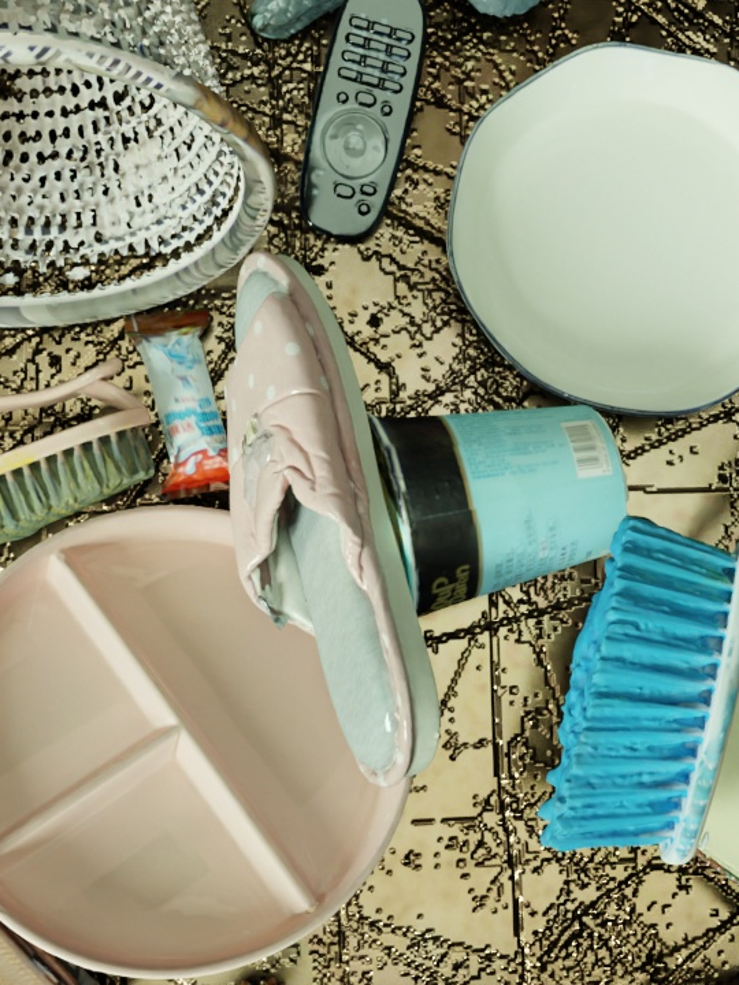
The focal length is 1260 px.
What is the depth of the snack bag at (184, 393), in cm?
66.2
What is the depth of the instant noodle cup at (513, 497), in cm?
63.9
